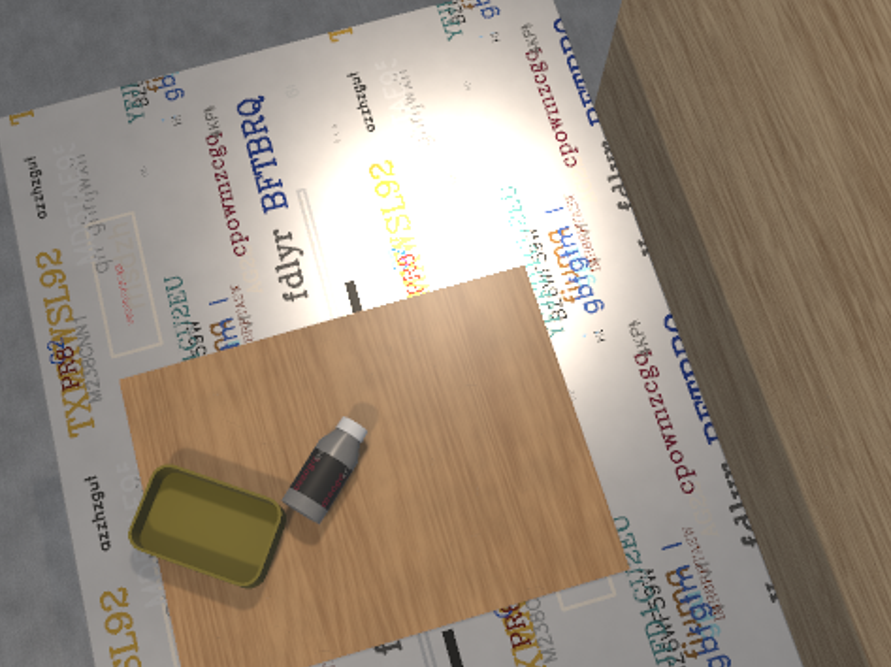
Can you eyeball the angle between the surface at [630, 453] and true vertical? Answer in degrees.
90
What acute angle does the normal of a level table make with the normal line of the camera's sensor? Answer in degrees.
18
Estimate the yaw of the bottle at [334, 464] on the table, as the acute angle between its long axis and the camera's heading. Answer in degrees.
30
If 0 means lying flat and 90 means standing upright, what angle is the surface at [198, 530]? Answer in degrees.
0
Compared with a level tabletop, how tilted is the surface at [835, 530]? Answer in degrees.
90
